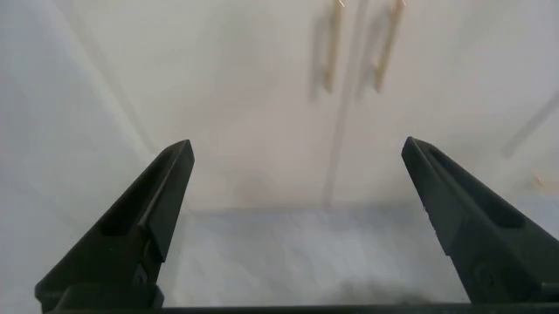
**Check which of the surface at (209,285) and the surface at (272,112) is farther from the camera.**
the surface at (209,285)

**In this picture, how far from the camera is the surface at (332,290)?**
0.822 m

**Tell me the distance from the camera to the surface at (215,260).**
0.871 m

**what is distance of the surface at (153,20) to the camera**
0.407 m

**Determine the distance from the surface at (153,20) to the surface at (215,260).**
0.687 m

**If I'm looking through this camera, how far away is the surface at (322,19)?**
0.412 m

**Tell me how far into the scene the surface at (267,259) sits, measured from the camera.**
0.874 m

